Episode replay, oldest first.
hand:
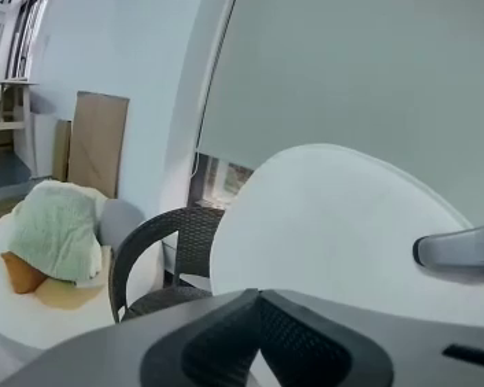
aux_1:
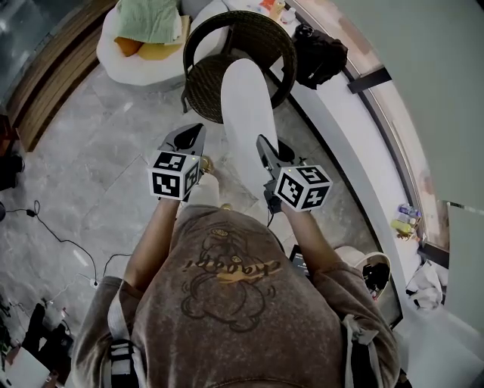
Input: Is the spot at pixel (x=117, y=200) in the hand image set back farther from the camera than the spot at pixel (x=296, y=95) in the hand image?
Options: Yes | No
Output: Yes
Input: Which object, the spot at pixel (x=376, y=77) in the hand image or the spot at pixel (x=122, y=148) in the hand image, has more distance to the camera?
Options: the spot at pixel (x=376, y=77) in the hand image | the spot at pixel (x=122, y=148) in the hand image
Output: the spot at pixel (x=122, y=148) in the hand image
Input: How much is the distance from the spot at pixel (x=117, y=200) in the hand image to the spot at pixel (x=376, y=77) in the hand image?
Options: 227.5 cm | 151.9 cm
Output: 151.9 cm
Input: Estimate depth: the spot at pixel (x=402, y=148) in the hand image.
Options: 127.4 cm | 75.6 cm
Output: 75.6 cm
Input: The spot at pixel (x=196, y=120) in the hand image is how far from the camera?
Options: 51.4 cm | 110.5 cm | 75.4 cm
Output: 110.5 cm
